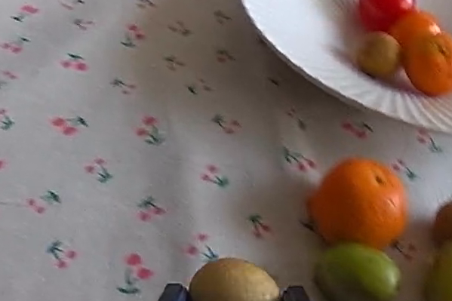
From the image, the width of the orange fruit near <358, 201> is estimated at 4 cm.
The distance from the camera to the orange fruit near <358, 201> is 23 cm.
